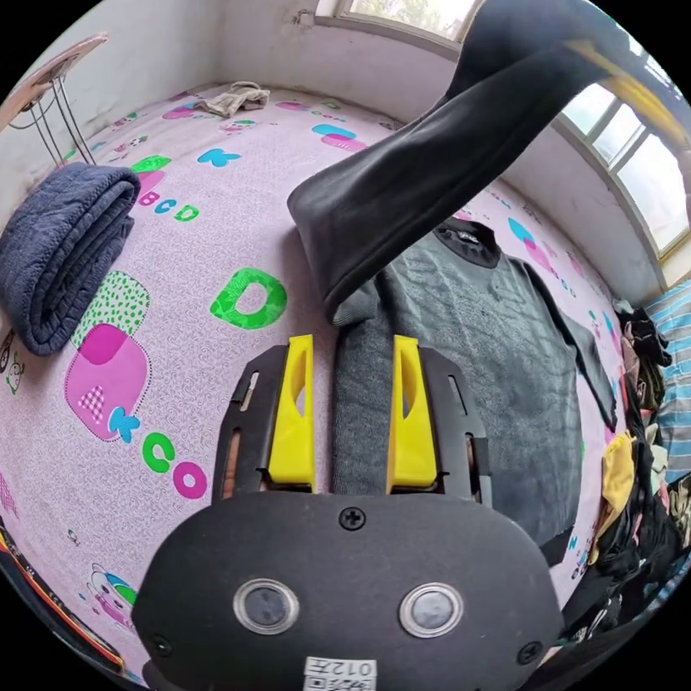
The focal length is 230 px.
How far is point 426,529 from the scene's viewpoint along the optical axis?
4.4cm

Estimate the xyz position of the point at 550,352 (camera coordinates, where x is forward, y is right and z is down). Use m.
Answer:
(0.440, 0.506, 0.021)

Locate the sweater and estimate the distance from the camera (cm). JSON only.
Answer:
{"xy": [483, 352], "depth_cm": 37.8}

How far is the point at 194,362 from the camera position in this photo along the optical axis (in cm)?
26.6

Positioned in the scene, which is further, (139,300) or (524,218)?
(524,218)

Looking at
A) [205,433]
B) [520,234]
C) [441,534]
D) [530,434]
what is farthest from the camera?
[520,234]

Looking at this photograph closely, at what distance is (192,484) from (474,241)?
2.439 feet

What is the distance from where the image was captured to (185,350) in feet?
0.880

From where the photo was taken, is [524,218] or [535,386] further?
[524,218]

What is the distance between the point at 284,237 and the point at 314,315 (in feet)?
0.540

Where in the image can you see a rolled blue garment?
[59,256]

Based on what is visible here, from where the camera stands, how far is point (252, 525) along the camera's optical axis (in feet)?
0.147

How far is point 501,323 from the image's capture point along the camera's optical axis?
0.416 m

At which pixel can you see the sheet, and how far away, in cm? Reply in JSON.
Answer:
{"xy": [217, 210], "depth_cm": 36.5}

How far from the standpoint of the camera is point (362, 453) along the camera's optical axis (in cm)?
27.5

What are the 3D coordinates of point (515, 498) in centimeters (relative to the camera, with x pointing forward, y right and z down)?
(29.0, 29.7, 27.0)

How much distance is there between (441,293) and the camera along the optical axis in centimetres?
39.0

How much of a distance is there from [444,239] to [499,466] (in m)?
0.470

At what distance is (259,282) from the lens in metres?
0.330

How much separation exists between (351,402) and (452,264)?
352mm
